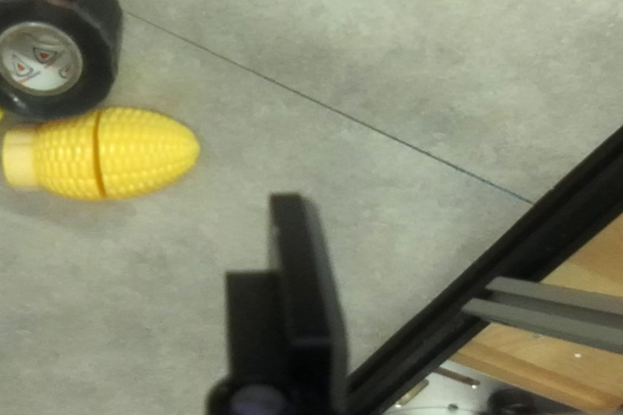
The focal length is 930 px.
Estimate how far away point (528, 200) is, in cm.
41.6
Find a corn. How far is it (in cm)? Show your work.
Pixel: (102, 153)
Endpoints: (1, 158), (200, 149)
Apparent span = sqrt((200 - 1)^2 + (158 - 149)^2) = 199 px
Real span: about 8.0 cm
Depth = focal length * real span / apparent span = 930 * 8.0 / 199 = 37.4 cm
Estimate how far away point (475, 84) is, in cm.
37.4
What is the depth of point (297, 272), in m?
0.123
